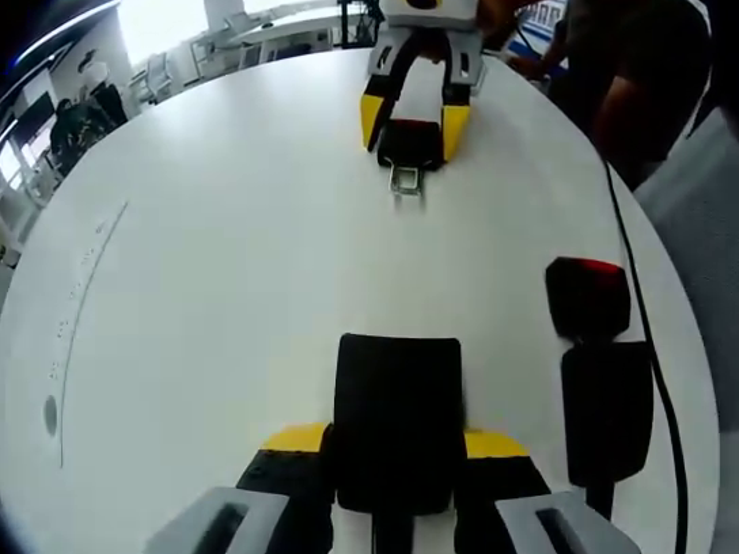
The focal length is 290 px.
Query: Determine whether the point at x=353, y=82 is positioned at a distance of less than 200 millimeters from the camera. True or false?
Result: false
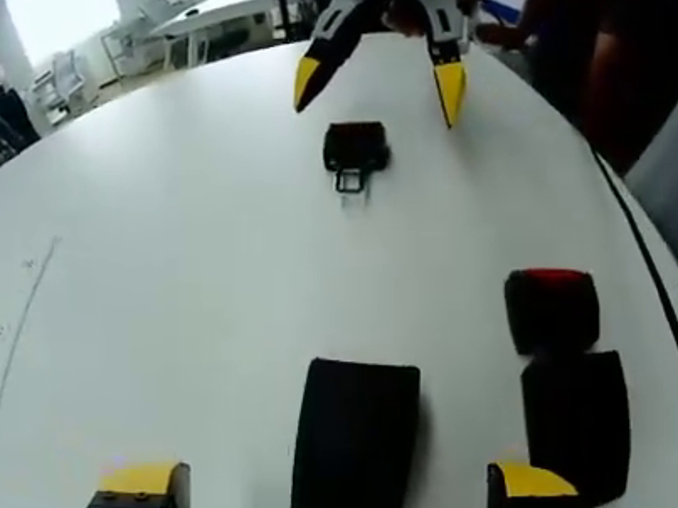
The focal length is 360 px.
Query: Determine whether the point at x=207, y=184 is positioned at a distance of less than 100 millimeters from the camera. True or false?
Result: false
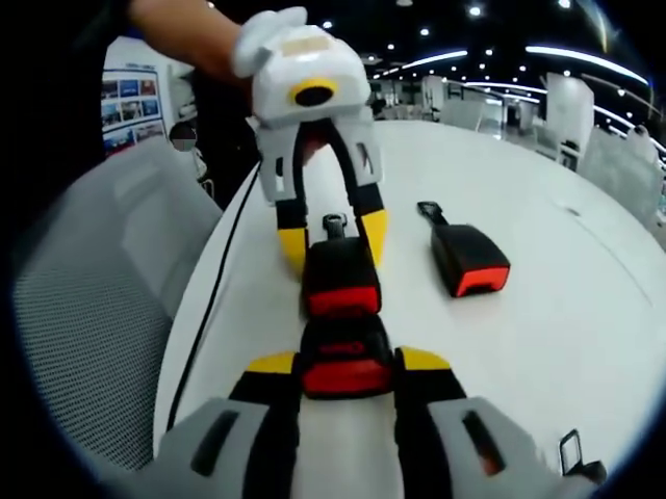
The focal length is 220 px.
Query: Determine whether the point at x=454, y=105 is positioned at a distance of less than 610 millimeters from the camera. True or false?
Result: false
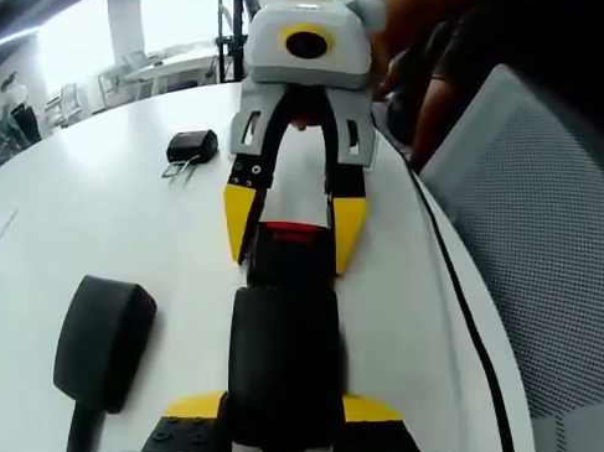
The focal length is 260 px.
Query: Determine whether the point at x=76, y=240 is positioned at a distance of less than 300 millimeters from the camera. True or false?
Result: true
